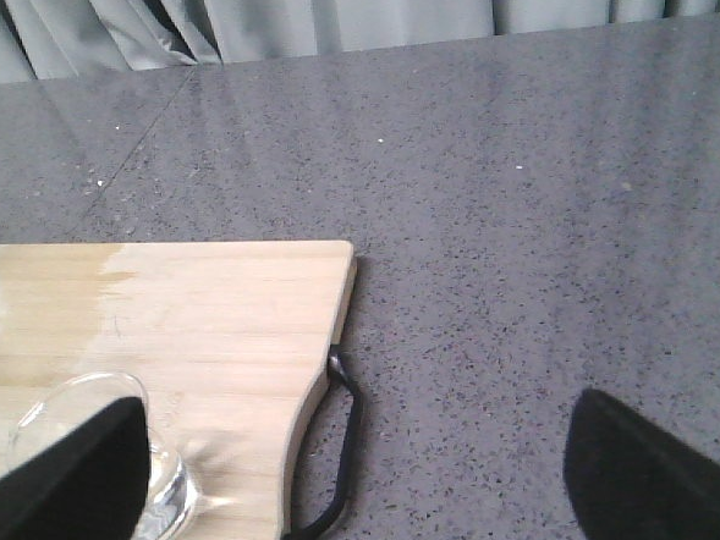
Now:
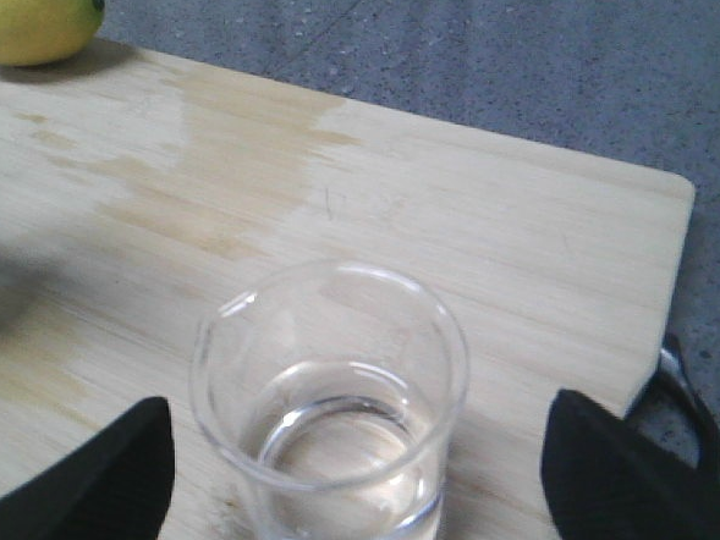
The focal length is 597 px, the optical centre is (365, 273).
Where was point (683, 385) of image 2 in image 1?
[342, 372]
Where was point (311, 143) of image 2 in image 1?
[100, 285]
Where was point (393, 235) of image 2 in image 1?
[163, 335]
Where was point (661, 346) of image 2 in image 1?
[328, 354]
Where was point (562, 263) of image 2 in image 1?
[271, 320]
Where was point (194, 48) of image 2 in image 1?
[2, 228]
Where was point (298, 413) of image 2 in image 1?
hidden
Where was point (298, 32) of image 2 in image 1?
[87, 191]
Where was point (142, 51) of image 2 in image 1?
out of view
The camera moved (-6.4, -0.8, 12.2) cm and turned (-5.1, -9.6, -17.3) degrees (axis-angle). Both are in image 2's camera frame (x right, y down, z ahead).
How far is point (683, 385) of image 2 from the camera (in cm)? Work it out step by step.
Match in image 1: (342, 372)
Lens distortion: small
Without the rotation = (342, 372) rotated by (5.1, 9.6, 17.3) degrees = (420, 323)
Disparity in x = 420 - 683 = -263 px
Pixels from centre = 420 - 365 = 55 px
Depth = (focal length × move right - pixels from centre × move ahead) / disparity = (597 × (-6.4) - 55 × 12.2) / (-263) = (-3820.8 - 671) / (-263) = -4491.8 / (-263) = 17.1 cm
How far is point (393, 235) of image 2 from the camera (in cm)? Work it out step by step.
Match in image 1: (163, 335)
Lens distortion: small
Without the rotation = (163, 335) rotated by (5.1, 9.6, 17.3) degrees = (267, 235)
Disparity in x = 267 - 393 = -126 px
Pixels from centre = 267 - 365 = -98 px
Depth = (focal length × move right - pixels from centre × move ahead) / disparity = (597 × (-6.4) - (-98) × 12.2) / (-126) = (-3820.8 - (-1195.6)) / (-126) = -2625.2 / (-126) = 20.8 cm
